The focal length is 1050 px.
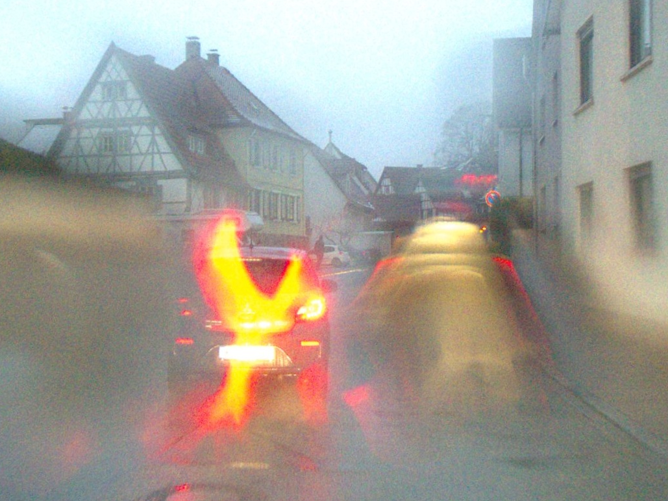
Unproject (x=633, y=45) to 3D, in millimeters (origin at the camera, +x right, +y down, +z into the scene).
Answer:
(4622, -3019, 16424)

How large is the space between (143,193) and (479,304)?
32478mm

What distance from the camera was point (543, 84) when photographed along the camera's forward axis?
112ft

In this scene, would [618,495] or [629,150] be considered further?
[629,150]

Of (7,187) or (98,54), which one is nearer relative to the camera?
(7,187)

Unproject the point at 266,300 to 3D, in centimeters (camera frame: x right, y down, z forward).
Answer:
(-62, 44, 965)

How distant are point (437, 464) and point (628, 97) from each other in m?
10.2

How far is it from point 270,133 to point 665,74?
46671 mm

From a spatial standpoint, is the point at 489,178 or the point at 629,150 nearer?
the point at 629,150

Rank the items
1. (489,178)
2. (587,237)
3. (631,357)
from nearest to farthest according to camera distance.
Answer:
(631,357) < (587,237) < (489,178)

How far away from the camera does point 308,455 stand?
9.52m

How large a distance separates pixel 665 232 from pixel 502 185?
90.5 feet

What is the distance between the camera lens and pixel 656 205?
16016mm

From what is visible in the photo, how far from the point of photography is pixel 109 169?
51.3 m

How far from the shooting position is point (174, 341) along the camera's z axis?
31.3ft

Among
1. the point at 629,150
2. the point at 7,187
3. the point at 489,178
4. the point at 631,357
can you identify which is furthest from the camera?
the point at 489,178

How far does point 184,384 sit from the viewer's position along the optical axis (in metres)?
9.54

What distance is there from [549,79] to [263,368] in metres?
24.1

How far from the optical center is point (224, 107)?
58.1 meters

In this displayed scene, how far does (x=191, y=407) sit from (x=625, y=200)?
935cm

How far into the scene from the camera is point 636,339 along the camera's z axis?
15679mm

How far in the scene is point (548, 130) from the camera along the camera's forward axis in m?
32.2

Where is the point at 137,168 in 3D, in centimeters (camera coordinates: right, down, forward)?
(-961, -384, 5101)
